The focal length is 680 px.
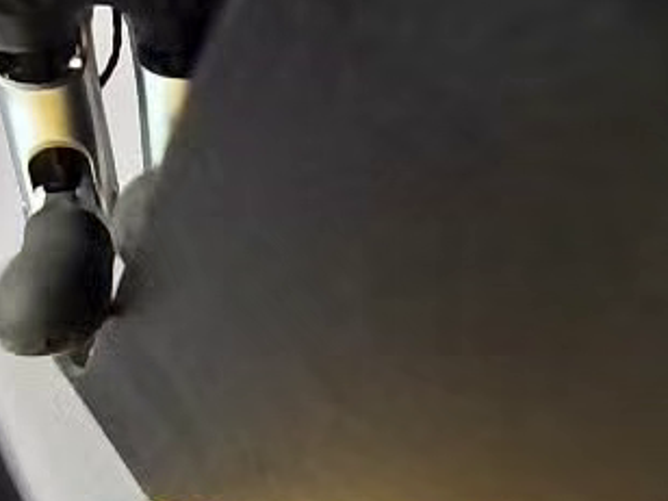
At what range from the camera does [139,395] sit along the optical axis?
0.123m

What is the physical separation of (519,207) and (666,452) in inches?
1.17

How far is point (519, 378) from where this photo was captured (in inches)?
2.95

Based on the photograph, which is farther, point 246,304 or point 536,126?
point 246,304

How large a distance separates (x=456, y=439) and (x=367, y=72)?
1.79 inches

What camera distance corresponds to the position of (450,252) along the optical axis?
0.232 feet

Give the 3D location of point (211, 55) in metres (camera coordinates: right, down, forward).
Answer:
(-0.013, -0.020, 0.072)

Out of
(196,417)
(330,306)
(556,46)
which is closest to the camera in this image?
(556,46)

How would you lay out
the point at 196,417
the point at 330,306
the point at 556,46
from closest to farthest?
the point at 556,46
the point at 330,306
the point at 196,417

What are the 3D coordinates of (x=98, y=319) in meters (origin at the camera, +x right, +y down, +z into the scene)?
(-0.039, 0.011, 0.108)

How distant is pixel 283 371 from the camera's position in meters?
0.095

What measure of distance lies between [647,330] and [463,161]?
22 mm

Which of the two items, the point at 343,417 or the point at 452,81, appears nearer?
the point at 452,81

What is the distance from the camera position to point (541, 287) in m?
0.068

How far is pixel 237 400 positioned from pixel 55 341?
0.031 meters

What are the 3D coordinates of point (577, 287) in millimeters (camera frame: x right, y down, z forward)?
(22, 4, 66)

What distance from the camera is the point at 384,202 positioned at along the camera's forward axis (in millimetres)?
71

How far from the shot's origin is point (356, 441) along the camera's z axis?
9.5 cm

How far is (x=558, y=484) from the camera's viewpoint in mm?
80

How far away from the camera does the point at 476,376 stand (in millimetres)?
78
